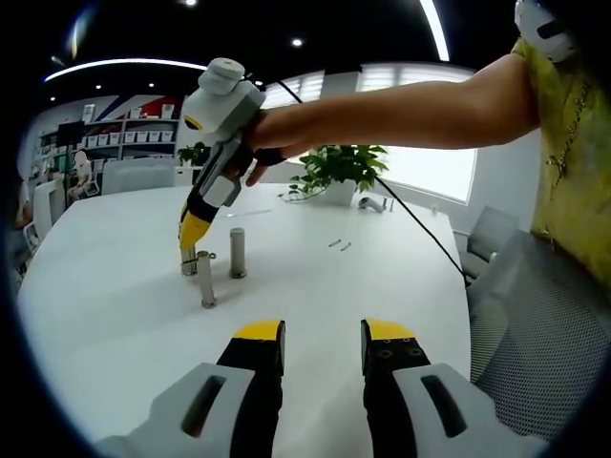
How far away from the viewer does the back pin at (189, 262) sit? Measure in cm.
20.9 centimeters or so.
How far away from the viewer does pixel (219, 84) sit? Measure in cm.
12.2 centimeters or so.
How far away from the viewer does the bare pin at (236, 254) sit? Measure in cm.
24.4 centimeters or so.
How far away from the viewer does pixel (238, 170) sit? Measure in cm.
17.7 centimeters or so.
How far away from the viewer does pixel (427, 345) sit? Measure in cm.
17.5 centimeters or so.
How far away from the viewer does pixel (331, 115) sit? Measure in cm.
17.8 centimeters or so.
